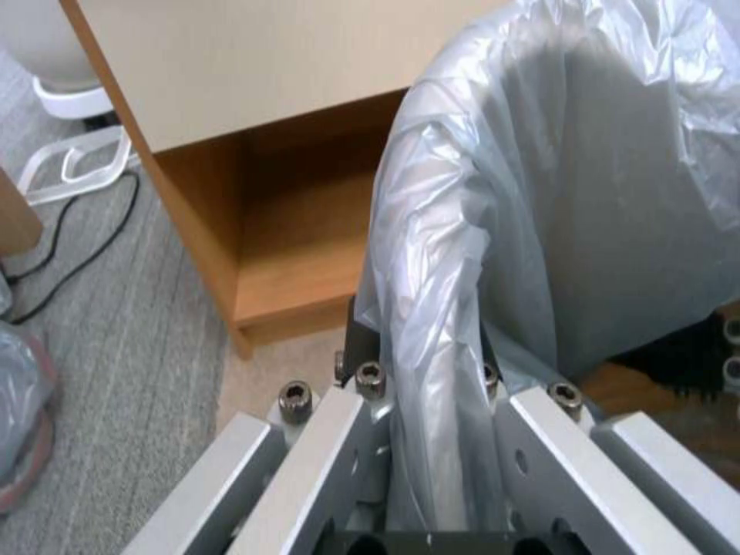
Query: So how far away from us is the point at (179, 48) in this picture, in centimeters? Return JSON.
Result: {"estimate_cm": 30.9}
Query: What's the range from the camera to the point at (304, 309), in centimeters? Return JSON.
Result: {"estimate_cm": 50.7}
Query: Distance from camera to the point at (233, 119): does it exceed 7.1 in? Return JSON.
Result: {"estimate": true}
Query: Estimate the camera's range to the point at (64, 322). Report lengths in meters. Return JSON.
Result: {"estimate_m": 0.552}
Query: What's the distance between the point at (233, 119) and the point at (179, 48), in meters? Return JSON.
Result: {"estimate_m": 0.061}
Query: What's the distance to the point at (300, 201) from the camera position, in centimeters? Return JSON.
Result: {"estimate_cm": 60.5}
